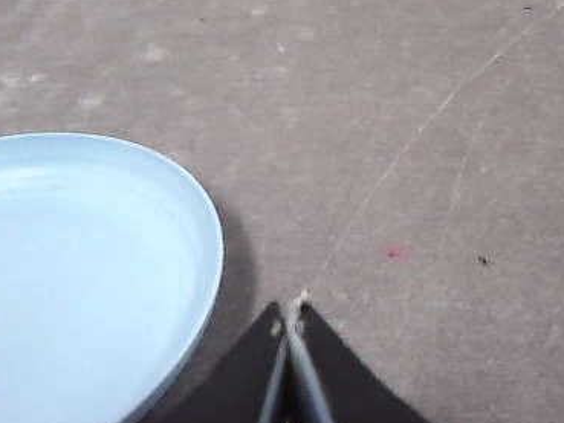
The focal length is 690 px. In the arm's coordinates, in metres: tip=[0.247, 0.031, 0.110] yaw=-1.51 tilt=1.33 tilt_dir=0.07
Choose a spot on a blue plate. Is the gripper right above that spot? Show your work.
Blue plate: at (3, 295)
Spot straight below the gripper: below the picture
Offset right in the picture ~ -0.122 m
Offset up in the picture ~ 0.117 m
Picture right, in the arm's axes = (cos(yaw), sin(yaw)) = (cos(-1.51), sin(-1.51)) = (0.061, -0.998)
Picture up, in the arm's axes = (-sin(yaw), cos(yaw)) = (0.998, 0.061)
Move = offset right * picture right + offset up * picture up = -0.122 * (0.061, -0.998) + 0.117 * (0.998, 0.061) = (0.109, 0.129) m
New position = tip + move = (0.247, 0.031) + (0.109, 0.129) = (0.356, 0.160) m
Length of the move = sqrt(0.109**2 + 0.129**2) = 0.169 m
Lined up (within 0.02 m)? 0.169 >= 0.02, so no
